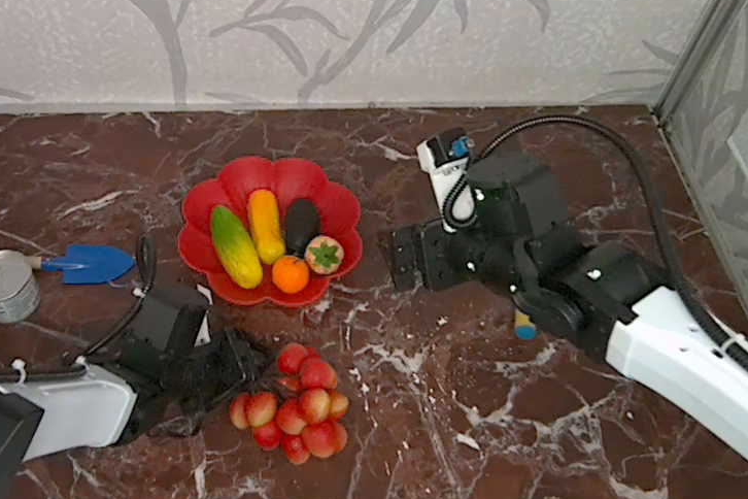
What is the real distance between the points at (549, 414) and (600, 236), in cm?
29.0
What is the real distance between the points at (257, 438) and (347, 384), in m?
0.137
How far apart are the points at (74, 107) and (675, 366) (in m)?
0.995
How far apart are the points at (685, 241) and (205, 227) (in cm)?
68.4
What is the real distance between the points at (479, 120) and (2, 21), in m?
0.761
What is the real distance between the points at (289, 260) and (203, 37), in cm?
38.8
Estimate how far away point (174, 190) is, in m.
1.135
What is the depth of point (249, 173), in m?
1.103
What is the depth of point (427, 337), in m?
0.983
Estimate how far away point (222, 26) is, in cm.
116.1
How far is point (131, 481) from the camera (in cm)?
86.7
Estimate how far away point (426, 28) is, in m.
1.174
